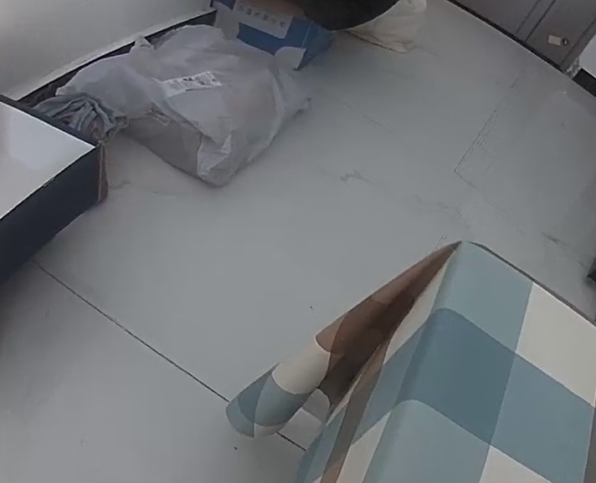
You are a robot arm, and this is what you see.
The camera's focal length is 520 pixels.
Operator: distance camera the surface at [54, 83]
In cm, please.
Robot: 87.1
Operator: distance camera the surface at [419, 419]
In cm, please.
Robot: 21.9
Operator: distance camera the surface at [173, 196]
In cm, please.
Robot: 86.3
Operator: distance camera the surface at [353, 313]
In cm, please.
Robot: 39.1
